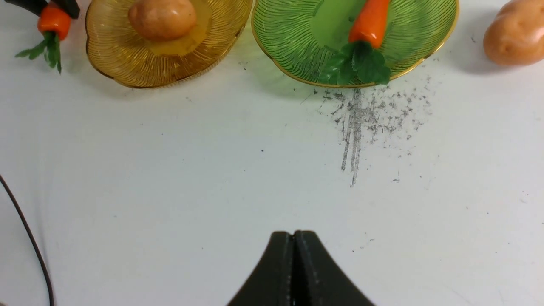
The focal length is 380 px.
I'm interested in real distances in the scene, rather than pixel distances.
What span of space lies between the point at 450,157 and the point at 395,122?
0.071 meters

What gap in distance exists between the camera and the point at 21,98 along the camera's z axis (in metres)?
0.597

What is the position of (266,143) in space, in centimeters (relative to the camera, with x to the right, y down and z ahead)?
(-1.7, -2.0, 47.7)

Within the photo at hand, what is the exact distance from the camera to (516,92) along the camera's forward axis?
1.416 ft

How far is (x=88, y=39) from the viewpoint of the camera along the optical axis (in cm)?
55.5

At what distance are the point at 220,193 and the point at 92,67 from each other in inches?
11.92

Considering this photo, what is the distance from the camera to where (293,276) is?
3.86 inches

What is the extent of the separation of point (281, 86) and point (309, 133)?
0.077 m

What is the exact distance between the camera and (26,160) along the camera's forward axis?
55.1 cm

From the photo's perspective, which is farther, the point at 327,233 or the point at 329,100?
the point at 329,100

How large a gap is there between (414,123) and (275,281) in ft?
1.305

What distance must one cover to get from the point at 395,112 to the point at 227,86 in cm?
22.2

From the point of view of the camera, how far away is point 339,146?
0.455 metres

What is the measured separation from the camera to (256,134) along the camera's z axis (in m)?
0.485

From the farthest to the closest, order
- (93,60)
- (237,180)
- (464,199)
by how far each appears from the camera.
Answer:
(93,60) > (237,180) > (464,199)

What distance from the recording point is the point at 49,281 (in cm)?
47.5

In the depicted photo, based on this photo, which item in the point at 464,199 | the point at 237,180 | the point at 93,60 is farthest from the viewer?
the point at 93,60

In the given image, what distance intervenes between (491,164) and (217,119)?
32.5cm

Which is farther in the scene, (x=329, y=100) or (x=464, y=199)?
(x=329, y=100)

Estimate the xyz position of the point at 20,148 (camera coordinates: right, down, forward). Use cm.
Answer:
(-37.7, -1.6, 56.2)

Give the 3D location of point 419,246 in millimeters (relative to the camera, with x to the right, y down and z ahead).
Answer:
(143, 89, 398)

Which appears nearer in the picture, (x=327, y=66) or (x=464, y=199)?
(x=464, y=199)

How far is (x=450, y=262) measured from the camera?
1.270ft
